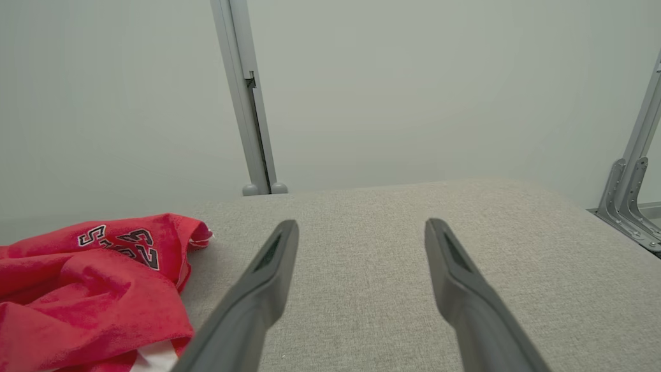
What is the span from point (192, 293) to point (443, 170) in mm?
689

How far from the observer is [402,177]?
81.1cm

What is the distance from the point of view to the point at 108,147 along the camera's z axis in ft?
2.50

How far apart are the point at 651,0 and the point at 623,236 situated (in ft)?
2.27

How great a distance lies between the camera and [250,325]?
7.0cm

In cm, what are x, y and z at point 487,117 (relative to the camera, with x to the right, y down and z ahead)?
(38.5, -16.7, 74.9)

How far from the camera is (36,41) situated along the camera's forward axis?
66.5 cm

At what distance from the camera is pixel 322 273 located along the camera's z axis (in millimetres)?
283

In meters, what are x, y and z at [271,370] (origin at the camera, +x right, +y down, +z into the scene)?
(-0.039, 0.120, 0.202)

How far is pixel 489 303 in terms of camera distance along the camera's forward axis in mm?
68

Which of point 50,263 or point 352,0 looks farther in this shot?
point 352,0

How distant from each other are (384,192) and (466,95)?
0.43 metres

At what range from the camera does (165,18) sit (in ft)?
2.15

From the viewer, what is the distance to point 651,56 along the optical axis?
68.9 centimetres

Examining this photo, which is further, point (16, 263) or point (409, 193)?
point (409, 193)

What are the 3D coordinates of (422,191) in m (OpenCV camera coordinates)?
(0.130, 0.008, 0.440)

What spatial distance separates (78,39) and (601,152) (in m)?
1.27

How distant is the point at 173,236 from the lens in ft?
0.85

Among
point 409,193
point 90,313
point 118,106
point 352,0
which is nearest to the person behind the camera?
point 90,313

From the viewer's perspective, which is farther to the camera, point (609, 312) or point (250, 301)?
point (609, 312)

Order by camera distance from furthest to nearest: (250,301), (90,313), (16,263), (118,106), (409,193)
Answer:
1. (118,106)
2. (409,193)
3. (16,263)
4. (90,313)
5. (250,301)

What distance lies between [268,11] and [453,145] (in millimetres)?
513

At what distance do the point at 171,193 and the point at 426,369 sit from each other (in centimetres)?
78.1
